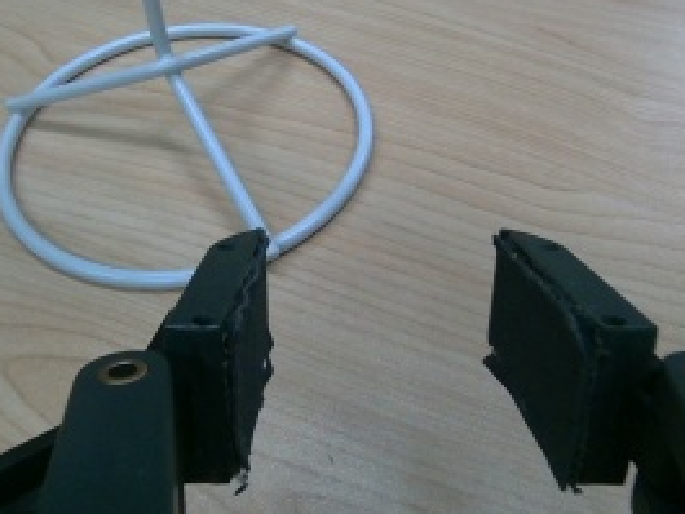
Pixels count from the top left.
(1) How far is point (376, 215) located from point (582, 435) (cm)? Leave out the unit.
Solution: 11.9
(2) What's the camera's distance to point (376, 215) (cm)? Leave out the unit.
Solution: 18.5
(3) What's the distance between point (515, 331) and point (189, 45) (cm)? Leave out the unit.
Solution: 20.3
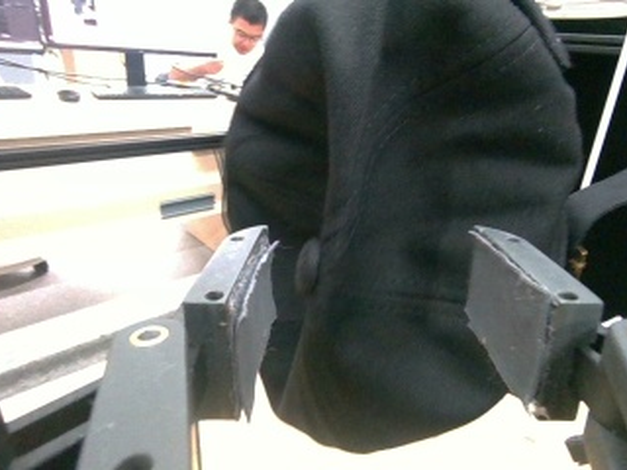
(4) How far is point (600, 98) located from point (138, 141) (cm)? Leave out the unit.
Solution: 117.4
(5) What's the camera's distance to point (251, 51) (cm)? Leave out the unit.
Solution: 195.7
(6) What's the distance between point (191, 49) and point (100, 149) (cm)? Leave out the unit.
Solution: 97.5
